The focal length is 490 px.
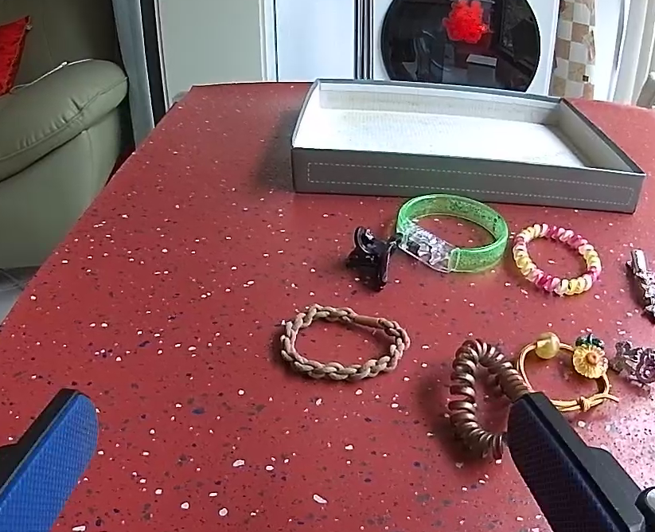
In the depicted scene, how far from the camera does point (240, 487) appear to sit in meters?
0.17

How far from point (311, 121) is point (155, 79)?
0.83 meters

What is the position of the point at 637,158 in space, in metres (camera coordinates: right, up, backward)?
(0.346, 0.116, -0.458)

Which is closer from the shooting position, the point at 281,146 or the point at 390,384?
the point at 390,384

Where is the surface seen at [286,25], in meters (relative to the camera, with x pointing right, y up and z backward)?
(-0.115, 0.707, -1.317)

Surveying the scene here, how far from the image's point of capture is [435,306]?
264 millimetres

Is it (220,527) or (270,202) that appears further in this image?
(270,202)

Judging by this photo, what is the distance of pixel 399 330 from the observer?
0.787 feet

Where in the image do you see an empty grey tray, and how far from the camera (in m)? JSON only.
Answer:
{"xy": [466, 178], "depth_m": 0.348}

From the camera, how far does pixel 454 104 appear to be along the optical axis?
51.3cm

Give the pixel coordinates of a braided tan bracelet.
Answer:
[345, 343]

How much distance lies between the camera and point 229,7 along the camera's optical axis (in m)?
1.01

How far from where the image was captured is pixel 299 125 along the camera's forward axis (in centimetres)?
40.3

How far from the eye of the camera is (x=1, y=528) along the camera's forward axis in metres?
0.06

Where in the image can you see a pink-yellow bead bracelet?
(555,260)

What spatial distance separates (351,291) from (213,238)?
104 millimetres

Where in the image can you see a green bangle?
[450, 234]

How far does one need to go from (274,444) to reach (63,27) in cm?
145.9

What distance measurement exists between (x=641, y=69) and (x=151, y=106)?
54.81 inches

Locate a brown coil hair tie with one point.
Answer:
[465,405]

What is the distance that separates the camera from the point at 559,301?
0.27 metres

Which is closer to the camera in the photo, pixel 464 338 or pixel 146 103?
pixel 464 338
